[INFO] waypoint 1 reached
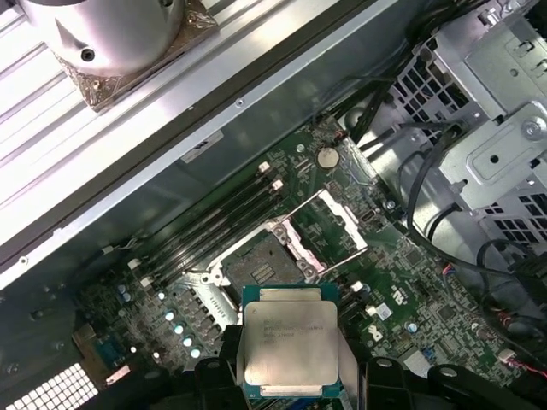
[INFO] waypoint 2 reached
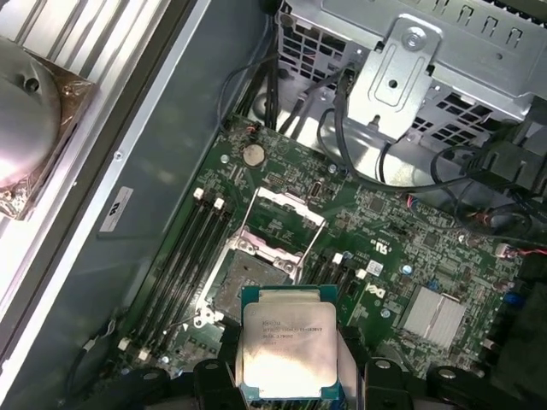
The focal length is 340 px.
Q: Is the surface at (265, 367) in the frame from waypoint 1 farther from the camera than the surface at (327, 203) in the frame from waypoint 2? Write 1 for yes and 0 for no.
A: 0
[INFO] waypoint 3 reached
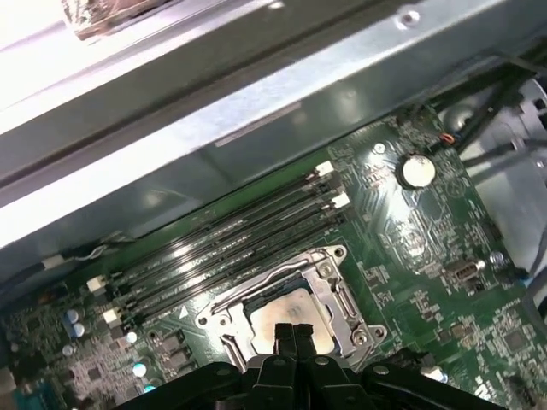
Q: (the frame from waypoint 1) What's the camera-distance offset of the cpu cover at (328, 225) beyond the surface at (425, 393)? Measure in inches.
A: 8.5
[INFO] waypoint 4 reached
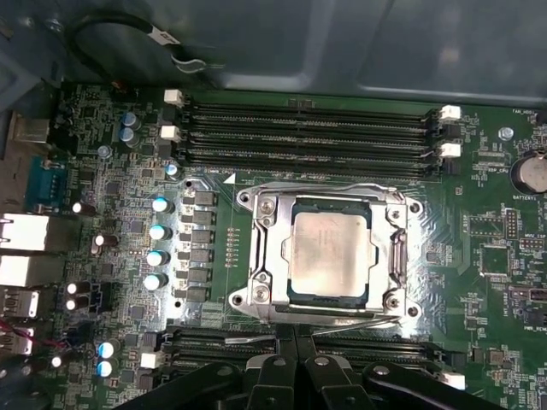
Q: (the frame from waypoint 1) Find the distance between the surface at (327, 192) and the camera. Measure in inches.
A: 12.4
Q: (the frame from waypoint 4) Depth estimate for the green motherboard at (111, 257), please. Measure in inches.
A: 7.3
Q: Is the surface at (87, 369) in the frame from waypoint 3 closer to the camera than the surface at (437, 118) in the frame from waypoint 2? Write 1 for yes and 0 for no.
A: 1
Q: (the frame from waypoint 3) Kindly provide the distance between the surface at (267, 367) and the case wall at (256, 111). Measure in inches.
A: 3.3
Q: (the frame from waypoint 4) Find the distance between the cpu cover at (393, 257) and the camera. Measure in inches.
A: 7.1
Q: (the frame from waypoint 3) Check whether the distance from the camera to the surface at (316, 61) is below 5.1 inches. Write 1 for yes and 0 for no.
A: 1
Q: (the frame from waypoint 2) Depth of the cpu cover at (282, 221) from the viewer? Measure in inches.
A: 12.4
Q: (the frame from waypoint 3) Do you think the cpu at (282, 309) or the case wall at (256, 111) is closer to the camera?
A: case wall
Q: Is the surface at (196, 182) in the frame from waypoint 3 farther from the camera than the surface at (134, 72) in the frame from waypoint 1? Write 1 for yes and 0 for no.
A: 0
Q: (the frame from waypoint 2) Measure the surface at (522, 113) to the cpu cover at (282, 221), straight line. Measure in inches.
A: 7.9
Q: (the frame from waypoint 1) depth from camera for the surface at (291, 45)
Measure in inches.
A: 7.0
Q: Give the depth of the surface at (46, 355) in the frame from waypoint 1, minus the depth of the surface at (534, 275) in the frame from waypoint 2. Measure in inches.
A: -2.1
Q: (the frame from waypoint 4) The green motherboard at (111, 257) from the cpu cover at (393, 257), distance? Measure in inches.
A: 6.0
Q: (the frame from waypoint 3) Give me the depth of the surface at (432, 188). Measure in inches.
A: 8.4
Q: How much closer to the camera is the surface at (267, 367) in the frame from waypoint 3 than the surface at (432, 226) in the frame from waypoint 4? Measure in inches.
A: 3.0
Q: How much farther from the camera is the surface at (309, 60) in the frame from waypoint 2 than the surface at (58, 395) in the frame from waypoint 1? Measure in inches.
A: 2.1
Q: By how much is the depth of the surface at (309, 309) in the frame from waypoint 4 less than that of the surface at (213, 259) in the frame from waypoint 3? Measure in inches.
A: 1.1
